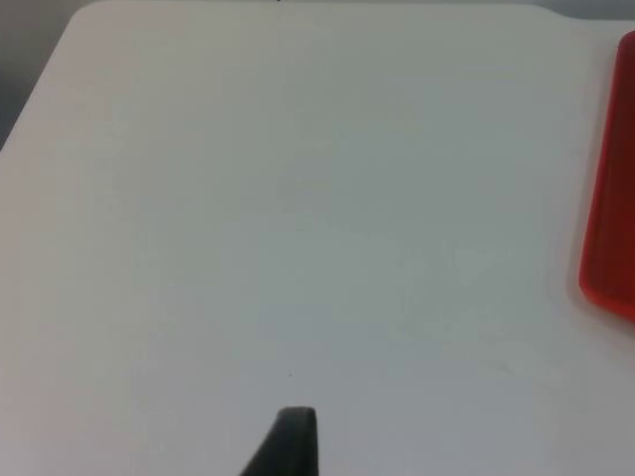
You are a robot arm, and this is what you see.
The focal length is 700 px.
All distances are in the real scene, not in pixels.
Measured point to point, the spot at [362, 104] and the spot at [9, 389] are 37 centimetres apart.
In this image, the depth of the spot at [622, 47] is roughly 65 centimetres.
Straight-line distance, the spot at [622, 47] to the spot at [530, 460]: 43 centimetres.
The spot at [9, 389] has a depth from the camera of 45 centimetres.
